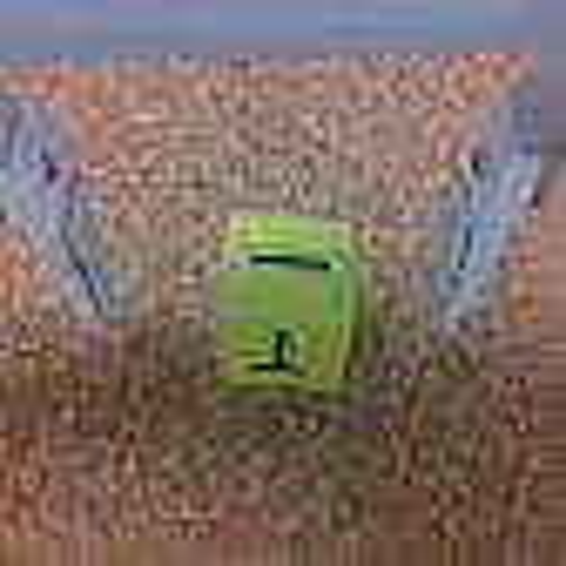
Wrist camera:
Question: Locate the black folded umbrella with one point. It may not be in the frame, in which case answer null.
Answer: null

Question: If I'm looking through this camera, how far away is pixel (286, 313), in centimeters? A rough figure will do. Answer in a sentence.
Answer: The distance from the camera to pixel (286, 313) is 17 cm.

